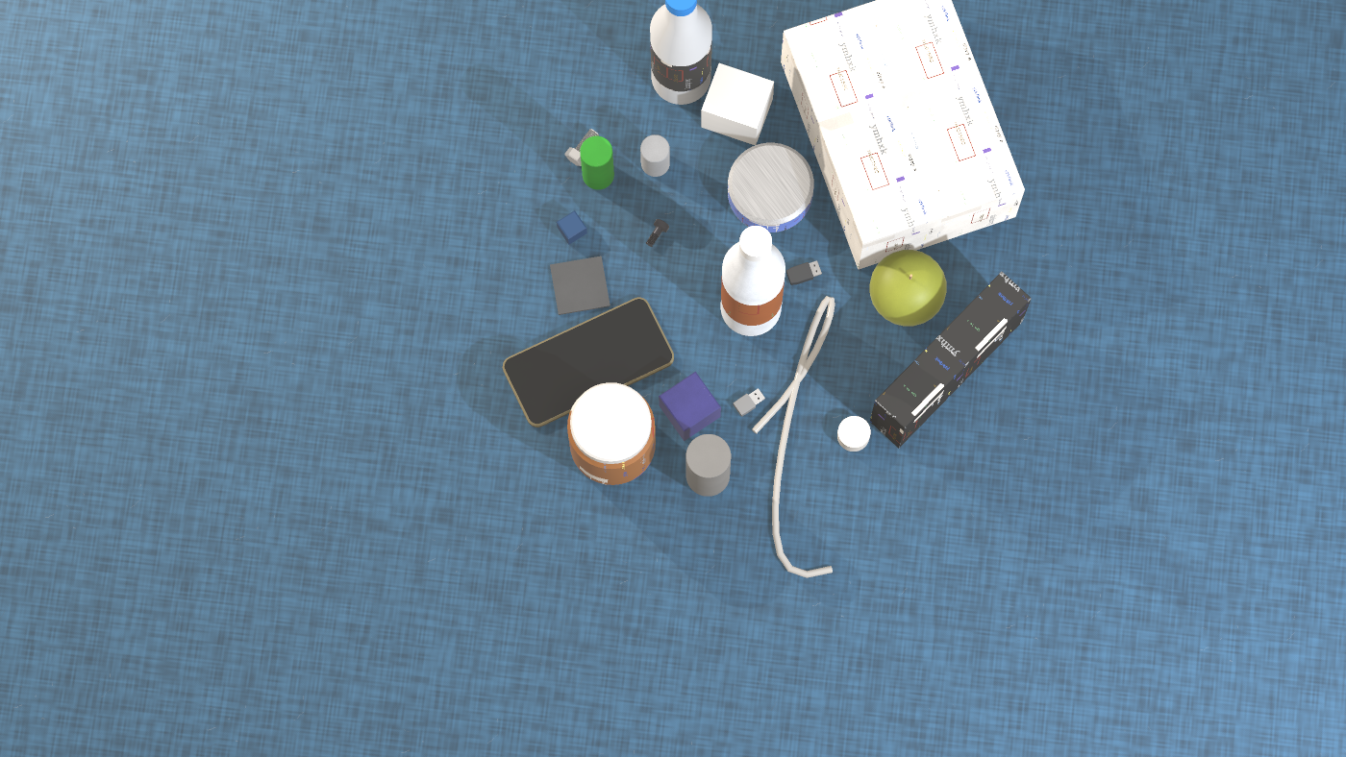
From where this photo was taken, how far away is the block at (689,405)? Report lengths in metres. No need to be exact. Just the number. 3.2
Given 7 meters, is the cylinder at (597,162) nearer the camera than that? Yes
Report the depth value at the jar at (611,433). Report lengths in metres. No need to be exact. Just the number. 3.1
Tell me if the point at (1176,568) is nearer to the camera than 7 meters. Yes
